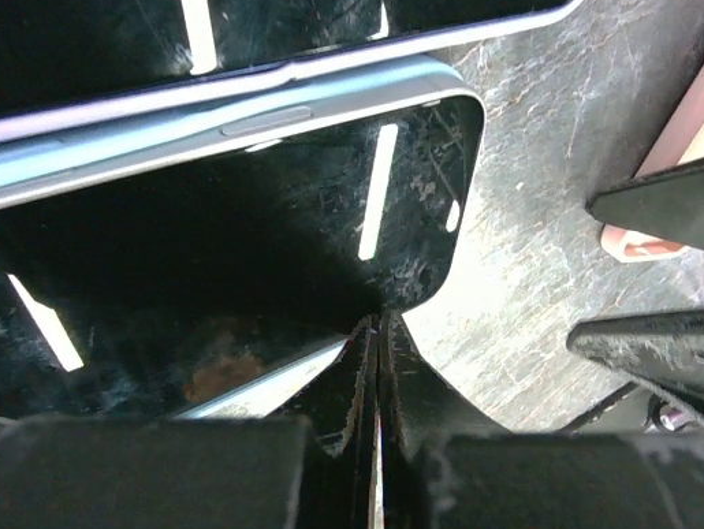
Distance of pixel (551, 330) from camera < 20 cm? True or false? false
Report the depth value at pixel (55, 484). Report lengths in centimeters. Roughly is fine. 3 cm
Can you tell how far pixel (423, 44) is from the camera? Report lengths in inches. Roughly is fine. 4 in
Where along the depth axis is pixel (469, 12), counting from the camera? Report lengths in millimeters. 109 mm
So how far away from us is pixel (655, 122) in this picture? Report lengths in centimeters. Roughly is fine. 20 cm
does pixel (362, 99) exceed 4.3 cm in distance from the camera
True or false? true
